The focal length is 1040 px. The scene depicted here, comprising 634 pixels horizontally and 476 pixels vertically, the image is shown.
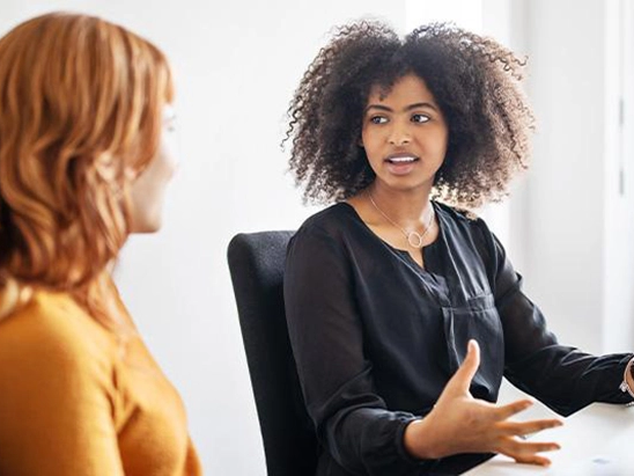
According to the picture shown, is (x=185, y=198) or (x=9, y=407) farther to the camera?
(x=185, y=198)

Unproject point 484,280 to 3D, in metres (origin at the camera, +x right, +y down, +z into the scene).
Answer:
(0.30, 0.08, 1.84)

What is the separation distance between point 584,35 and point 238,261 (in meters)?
2.04

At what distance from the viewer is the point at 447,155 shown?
1.97 meters

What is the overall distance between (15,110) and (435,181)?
116 cm

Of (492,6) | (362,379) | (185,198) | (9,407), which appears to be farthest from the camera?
(492,6)

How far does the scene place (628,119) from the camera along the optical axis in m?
3.43

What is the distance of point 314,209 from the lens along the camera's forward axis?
2.47 metres

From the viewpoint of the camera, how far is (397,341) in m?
1.65

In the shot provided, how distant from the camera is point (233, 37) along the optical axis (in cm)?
215

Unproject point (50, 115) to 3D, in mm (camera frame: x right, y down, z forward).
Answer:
(-250, -115, 984)

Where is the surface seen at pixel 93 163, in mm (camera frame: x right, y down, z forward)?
(-212, -70, 994)

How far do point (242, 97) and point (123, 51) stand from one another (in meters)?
1.15

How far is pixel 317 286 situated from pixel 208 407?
64cm

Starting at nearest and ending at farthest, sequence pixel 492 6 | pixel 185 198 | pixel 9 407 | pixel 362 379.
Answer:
pixel 9 407 < pixel 362 379 < pixel 185 198 < pixel 492 6

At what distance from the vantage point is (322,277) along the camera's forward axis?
1.62 m

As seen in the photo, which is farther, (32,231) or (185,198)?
(185,198)

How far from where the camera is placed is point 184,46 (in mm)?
2008

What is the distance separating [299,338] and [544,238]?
6.55 ft

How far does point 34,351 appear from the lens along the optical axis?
3.00ft

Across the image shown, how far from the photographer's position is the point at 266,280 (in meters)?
1.64

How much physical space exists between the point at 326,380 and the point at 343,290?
156mm

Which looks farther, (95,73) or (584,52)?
(584,52)
